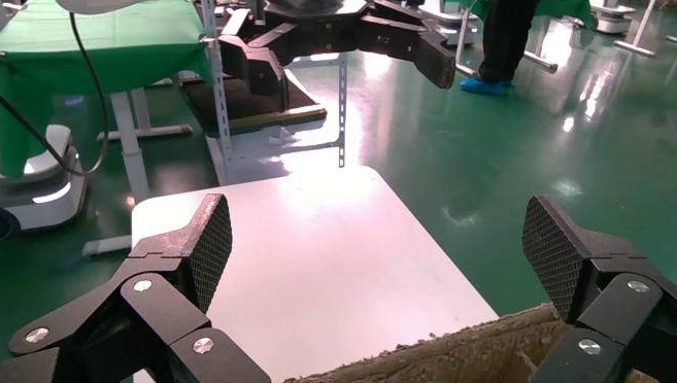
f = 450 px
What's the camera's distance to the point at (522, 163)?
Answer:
2.62m
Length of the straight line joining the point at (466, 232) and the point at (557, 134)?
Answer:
1.39m
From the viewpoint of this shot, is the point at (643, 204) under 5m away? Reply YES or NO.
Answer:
YES
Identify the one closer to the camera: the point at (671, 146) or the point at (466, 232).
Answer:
The point at (466, 232)
